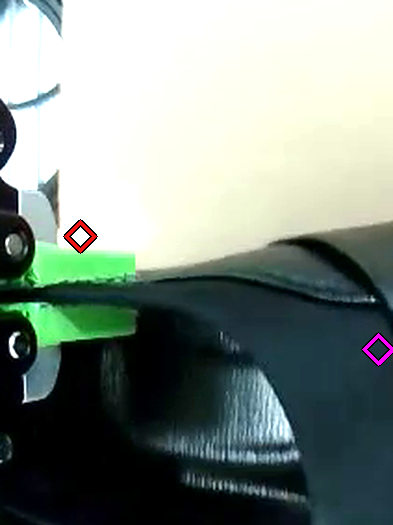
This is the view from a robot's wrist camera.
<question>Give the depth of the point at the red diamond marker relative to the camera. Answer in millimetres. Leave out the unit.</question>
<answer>239</answer>
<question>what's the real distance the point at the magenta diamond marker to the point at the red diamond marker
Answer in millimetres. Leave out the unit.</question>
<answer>156</answer>
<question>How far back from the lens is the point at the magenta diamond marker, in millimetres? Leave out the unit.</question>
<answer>102</answer>
